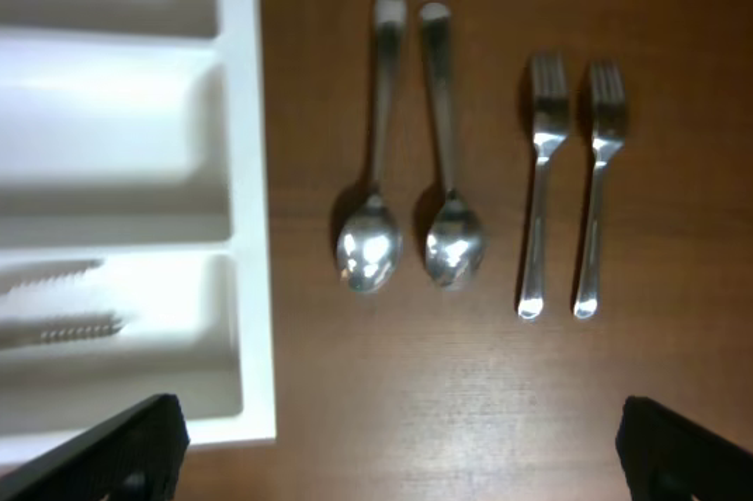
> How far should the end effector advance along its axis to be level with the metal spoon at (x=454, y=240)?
Approx. 212 millimetres.
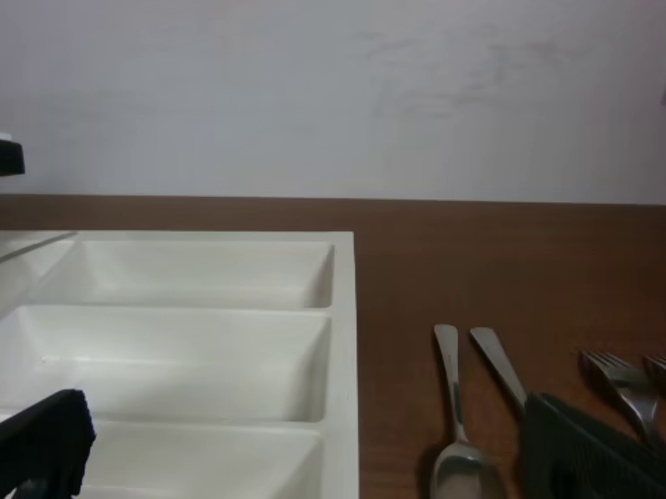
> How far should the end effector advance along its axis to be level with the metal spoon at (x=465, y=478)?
Approx. 108 millimetres.
